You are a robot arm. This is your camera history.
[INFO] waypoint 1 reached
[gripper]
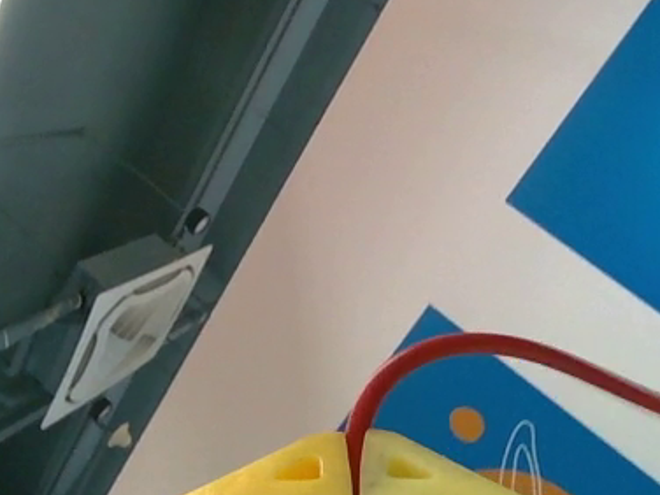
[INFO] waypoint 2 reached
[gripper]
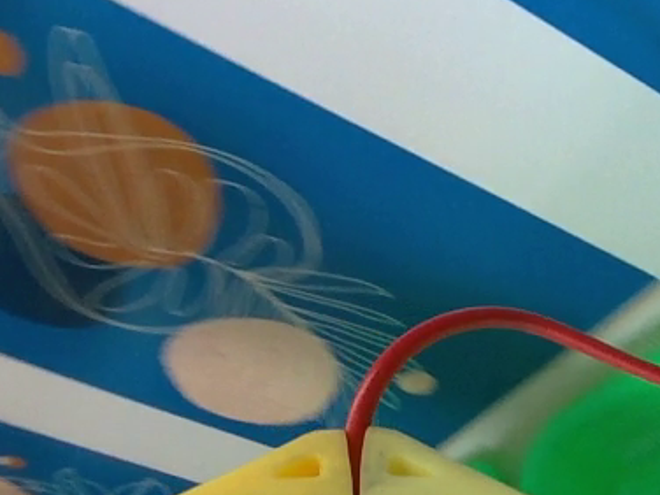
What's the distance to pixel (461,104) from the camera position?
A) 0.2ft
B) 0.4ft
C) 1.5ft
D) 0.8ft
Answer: C) 1.5ft
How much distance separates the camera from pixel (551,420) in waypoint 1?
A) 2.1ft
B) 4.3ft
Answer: A) 2.1ft
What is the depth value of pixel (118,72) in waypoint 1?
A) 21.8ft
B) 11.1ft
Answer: B) 11.1ft
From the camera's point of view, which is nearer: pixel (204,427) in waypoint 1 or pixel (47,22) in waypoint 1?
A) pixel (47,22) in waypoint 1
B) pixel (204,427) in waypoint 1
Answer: B) pixel (204,427) in waypoint 1
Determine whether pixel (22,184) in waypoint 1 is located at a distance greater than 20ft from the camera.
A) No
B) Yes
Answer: A) No
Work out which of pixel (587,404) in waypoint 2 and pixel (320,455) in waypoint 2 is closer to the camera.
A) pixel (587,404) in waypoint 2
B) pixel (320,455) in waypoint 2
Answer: B) pixel (320,455) in waypoint 2
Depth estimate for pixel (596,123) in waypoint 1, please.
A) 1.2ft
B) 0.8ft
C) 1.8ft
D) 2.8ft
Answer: C) 1.8ft
